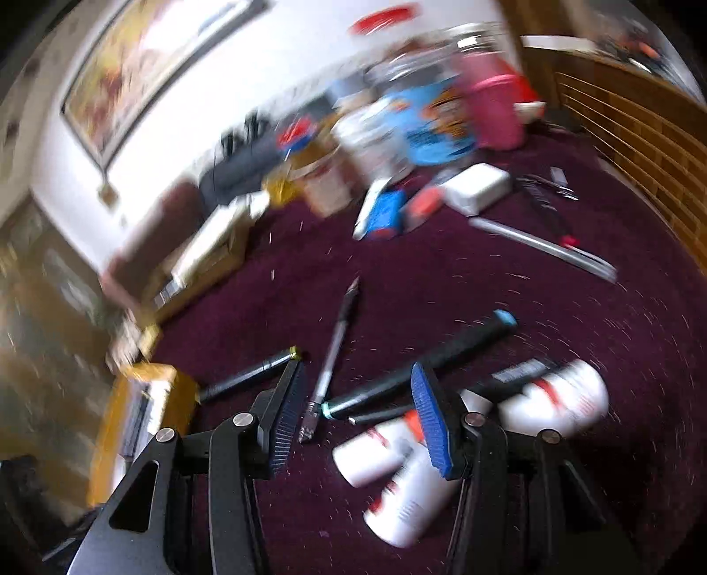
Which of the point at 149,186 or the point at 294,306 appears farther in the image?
the point at 149,186

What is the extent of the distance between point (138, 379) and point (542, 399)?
519 mm

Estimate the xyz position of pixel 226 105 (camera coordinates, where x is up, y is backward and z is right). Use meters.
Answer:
(1.173, -1.201, -0.785)

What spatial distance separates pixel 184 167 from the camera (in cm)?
149.5

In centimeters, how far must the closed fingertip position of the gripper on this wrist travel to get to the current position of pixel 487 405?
7.5

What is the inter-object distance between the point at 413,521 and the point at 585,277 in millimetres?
205

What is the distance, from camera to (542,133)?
0.246 m

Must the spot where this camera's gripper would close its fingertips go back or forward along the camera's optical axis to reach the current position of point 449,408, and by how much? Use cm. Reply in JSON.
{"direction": "back", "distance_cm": 4.8}

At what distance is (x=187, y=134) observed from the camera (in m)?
1.304

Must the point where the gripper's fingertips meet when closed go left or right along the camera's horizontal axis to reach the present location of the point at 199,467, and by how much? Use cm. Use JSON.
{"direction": "left", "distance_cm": 4.9}

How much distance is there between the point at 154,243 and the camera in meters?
1.215

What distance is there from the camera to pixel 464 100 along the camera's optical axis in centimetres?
23.1

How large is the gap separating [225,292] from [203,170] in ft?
5.109

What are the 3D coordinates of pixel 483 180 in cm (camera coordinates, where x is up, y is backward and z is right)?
(11.9, -23.3, 12.9)

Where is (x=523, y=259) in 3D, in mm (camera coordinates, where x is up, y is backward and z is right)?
(32, -191, 139)

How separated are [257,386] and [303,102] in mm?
1584

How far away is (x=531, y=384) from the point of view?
12.3 centimetres

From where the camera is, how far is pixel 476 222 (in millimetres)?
232

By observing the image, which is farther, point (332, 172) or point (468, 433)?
point (332, 172)

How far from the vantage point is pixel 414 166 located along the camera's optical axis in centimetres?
33.5

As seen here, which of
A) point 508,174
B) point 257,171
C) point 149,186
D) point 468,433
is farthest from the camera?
point 149,186

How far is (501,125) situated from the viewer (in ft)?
0.833

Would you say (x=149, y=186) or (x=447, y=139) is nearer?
(x=447, y=139)

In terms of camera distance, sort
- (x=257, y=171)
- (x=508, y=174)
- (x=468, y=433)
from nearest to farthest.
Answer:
1. (x=468, y=433)
2. (x=508, y=174)
3. (x=257, y=171)

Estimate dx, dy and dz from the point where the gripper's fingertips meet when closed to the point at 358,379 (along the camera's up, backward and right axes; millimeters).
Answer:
(-24, -70, 1)

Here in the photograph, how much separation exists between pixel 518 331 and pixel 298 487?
0.633 ft

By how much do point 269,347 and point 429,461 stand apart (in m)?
0.195
